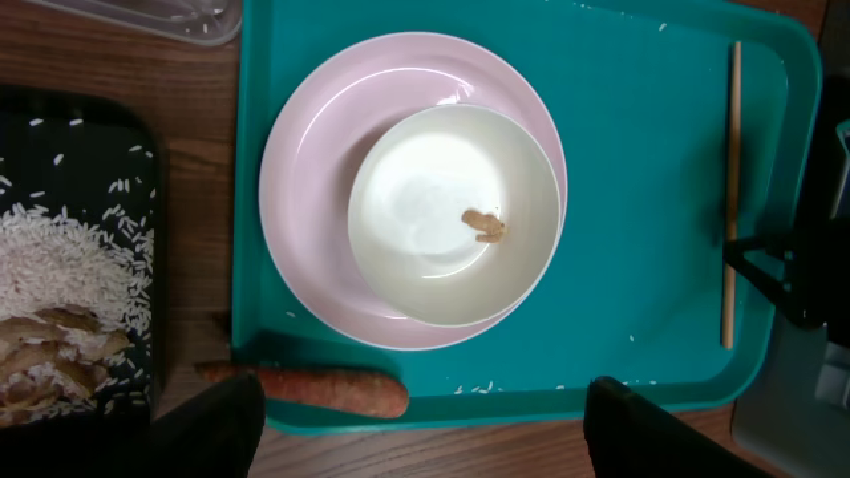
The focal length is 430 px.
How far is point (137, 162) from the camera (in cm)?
23.4
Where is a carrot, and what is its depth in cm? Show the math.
Pixel: (359, 392)
Endpoints: (197, 365), (408, 400)
Size in the image = √((408 − 197)² + (400 − 365)²) = 214 px
True size ≈ 12.3 cm
Distance from the camera = focal length × true size / size in the image = 430 × 12.3 / 214 = 24.7 cm
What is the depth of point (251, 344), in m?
0.256
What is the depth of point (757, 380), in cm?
36.8
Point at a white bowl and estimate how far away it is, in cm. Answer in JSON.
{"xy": [456, 161], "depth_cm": 26.9}
